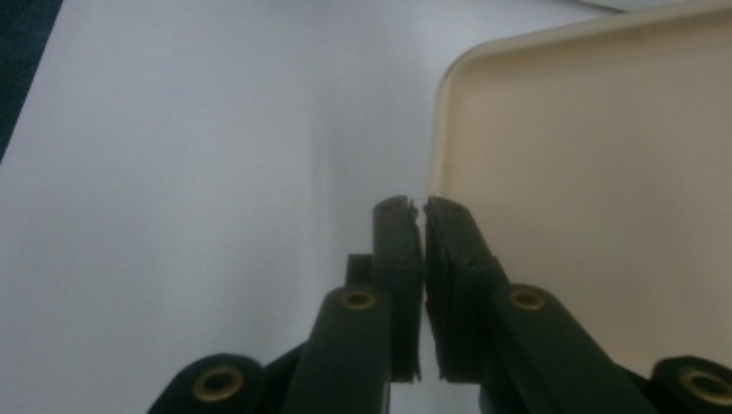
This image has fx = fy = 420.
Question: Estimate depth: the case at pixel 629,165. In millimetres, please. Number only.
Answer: 126

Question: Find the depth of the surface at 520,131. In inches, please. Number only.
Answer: 6.0

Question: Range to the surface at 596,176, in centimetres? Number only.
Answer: 13.2

